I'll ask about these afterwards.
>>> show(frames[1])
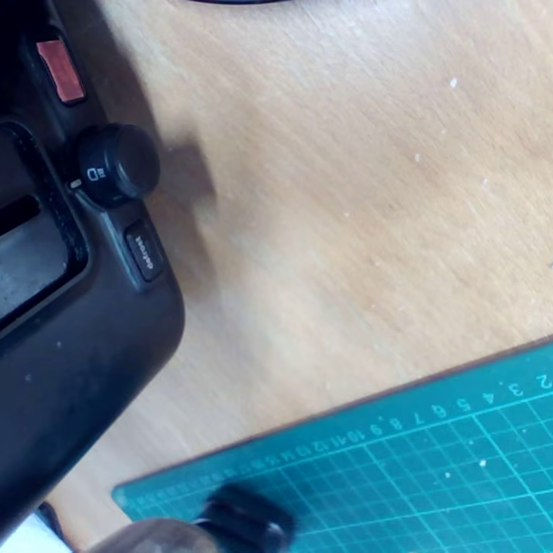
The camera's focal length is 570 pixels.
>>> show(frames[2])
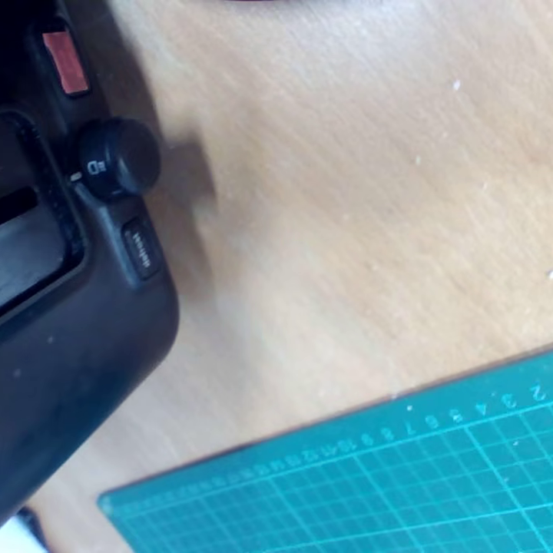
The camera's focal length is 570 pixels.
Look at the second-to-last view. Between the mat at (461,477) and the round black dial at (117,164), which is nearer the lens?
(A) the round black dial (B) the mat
A
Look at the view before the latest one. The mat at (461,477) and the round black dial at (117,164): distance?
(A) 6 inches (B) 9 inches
B
